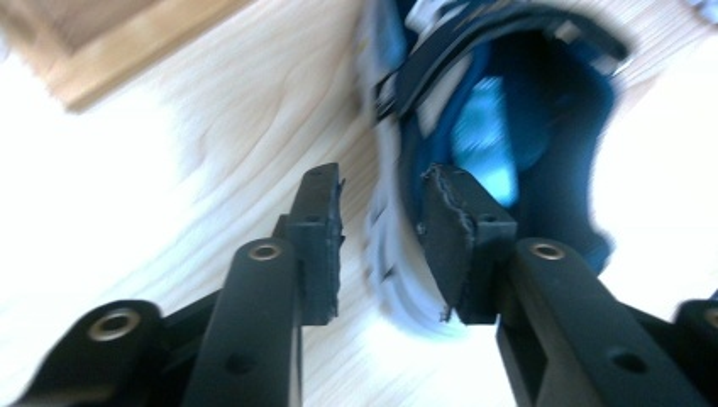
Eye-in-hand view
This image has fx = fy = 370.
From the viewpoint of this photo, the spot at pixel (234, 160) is 19.5 cm away.
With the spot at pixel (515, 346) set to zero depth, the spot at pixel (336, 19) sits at 13.9 cm.
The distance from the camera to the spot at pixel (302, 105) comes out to 20.4 cm.
